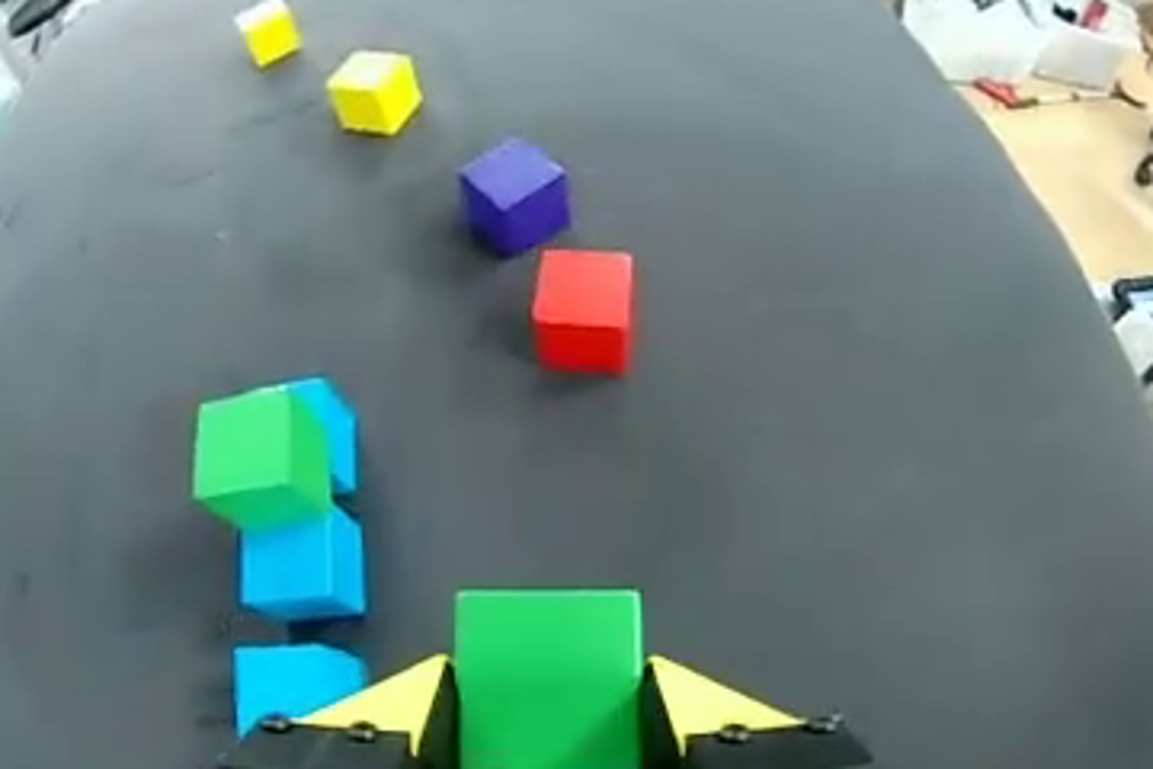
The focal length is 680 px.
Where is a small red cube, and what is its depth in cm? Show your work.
Position in the image: (584, 309)
Endpoints: (582, 251), (582, 370)
Apparent size = 370 - 251 = 119 px
True size: about 4.1 cm
Depth = focal length * true size / apparent size = 680 * 4.1 / 119 = 23.4 cm
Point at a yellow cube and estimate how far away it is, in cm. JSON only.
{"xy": [376, 94], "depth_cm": 28.7}
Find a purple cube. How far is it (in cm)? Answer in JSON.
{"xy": [510, 187], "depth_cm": 24.5}
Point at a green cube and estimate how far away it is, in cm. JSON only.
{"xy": [549, 661], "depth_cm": 10.6}
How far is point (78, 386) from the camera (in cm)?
26.4
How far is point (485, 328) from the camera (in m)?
0.253
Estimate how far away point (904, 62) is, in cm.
31.4
